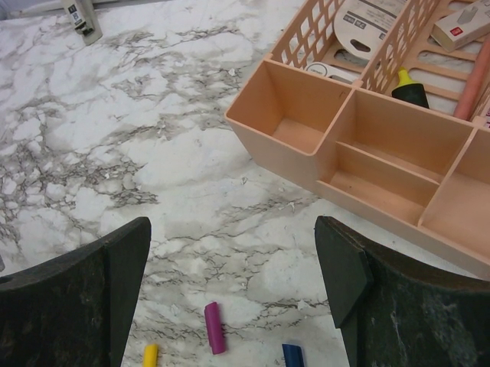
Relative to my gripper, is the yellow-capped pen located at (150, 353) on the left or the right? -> left
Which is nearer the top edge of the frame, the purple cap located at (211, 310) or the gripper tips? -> the gripper tips
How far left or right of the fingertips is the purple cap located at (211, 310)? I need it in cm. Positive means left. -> 2.4
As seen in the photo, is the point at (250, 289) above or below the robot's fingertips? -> below
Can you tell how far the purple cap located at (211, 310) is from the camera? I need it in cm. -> 26.9
